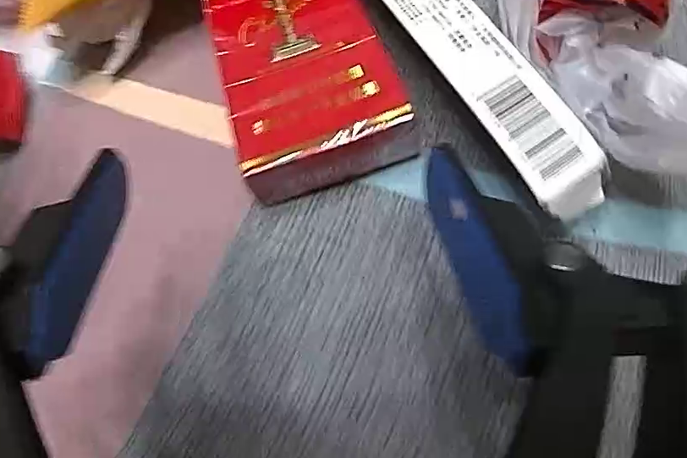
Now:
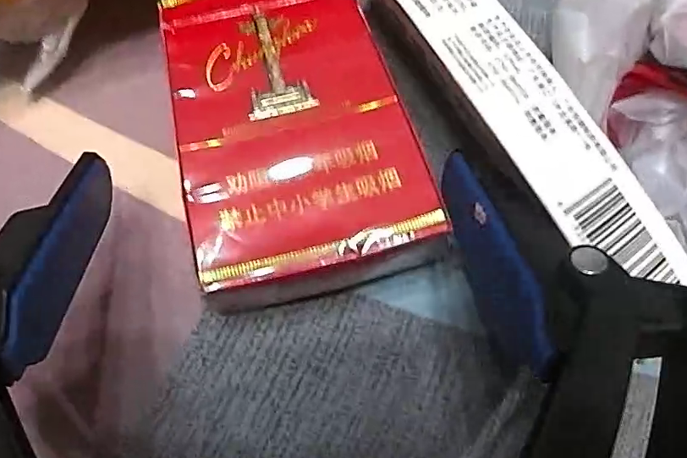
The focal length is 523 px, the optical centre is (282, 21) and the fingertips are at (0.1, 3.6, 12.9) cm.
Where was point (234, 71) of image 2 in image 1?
[260, 33]
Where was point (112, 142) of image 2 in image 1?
[177, 103]
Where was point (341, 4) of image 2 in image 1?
out of view
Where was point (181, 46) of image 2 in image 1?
[221, 21]
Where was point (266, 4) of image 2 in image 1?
out of view
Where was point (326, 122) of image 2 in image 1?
[326, 56]
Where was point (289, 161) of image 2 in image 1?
[302, 85]
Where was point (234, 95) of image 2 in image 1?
[260, 48]
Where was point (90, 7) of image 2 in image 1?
[155, 5]
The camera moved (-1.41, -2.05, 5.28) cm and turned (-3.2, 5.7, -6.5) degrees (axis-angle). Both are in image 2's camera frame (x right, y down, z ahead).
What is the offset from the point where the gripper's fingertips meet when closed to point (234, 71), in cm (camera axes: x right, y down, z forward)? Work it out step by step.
In image 1: (260, 33)
Lens distortion: small
With the camera's turn undone = (260, 33) rotated by (3.2, -5.7, 6.5) degrees = (208, -2)
Parallax in y = -2 - 71 = -73 px
Pixels from centre = -2 - 21 = -23 px
Depth = (focal length * move down - pixels from centre * move ahead) / parallax = (523 * (-2.05) - (-23) * 5.28) / (-73) = (-1072.15 - (-121.44)) / (-73) = -950.71 / (-73) = 13.0 cm
Right of the camera = (x - centre x) * depth / focal length = (234 - 282) * 13.0 / 523 = -1.2 cm
Down from the camera = (y - centre y) * depth / focal length = (71 - 21) * 13.0 / 523 = 1.2 cm
From the fingertips = (right, down, depth) - fingertips = (-1.2, 1.2, 13.0) - (0.1, 3.6, 12.9) = (-1.3, -2.4, 0.1) cm
Would the fingertips close on that exact spot? no
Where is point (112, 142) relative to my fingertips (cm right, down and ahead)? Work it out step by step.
In image 1: (177, 103)
Lens distortion: small
With the camera's turn undone = (177, 103) rotated by (3.2, -5.7, 6.5) degrees = (115, 59)
Parallax in y = 59 - 142 = -83 px
Pixels from centre = 59 - 21 = 38 px
Depth = (focal length * move down - pixels from centre * move ahead) / parallax = (523 * (-2.05) - 38 * 5.28) / (-83) = (-1072.15 - 200.64) / (-83) = -1272.79 / (-83) = 15.3 cm
Right of the camera ≈ -5.3 cm
Down from the camera ≈ 3.8 cm
From the fingertips = (right, down, depth) - fingertips = (-5.3, 3.8, 15.3) - (0.1, 3.6, 12.9) = (-5.4, 0.2, 2.4) cm
Would the fingertips close on that exact spot? no
